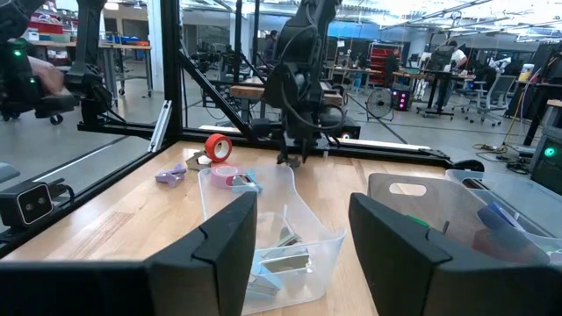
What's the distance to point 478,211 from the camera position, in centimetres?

37.4 cm

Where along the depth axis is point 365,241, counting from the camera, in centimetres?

8.9 cm

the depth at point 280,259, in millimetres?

269 mm

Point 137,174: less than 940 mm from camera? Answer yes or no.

yes

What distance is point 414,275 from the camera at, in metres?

0.064 m

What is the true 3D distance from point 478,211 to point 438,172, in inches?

13.9 in

